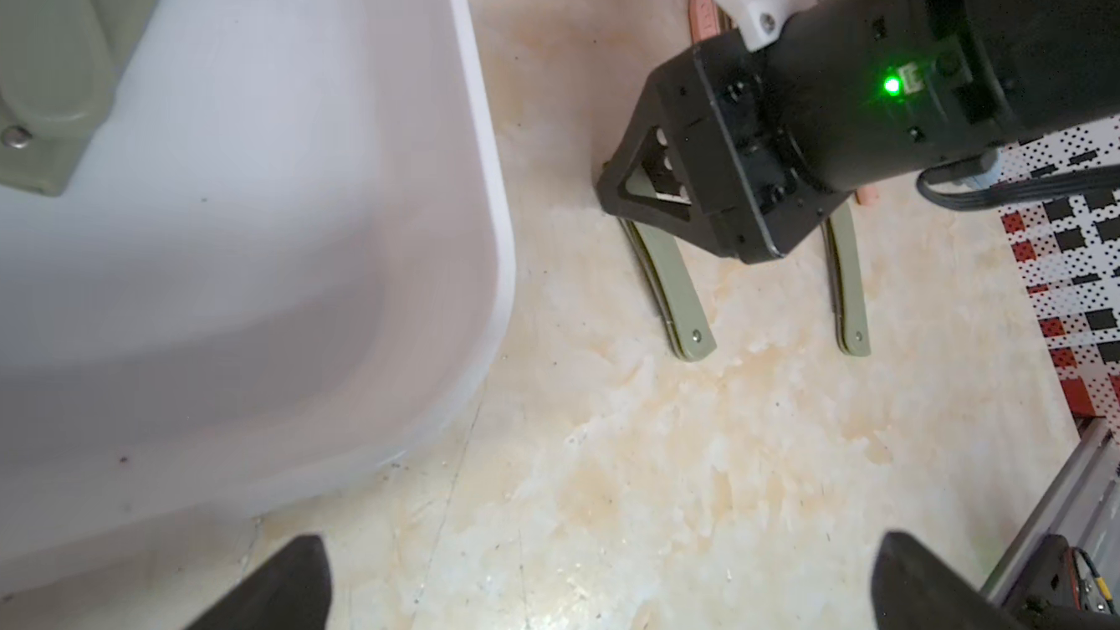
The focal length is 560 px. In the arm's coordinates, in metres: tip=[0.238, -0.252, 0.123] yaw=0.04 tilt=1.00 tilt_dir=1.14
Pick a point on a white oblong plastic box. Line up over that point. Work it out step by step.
White oblong plastic box: at (74, 373)
Where the gripper would land: (395, 524)
Gap right in the picture ≈ -0.089 m
Gap up in the picture ≈ 0.037 m
Picture right, in the arm's axes = (cos(yaw), sin(yaw)) = (cos(0.04), sin(0.04)) = (0.999, 0.040)
Picture up, in the arm's axes = (-sin(yaw), cos(yaw)) = (-0.040, 0.999)
Move = gap right × picture right + gap up × picture up = -0.089 × (0.999, 0.040) + 0.037 × (-0.040, 0.999) = (-0.090, 0.033) m
New position = tip + move = (0.238, -0.252) + (-0.090, 0.033) = (0.148, -0.219) m
Distance to move = √((-0.090)² + 0.033²) = 0.096 m
Lined up before moving (within 0.02 m)? 0.096 ≥ 0.02, so no
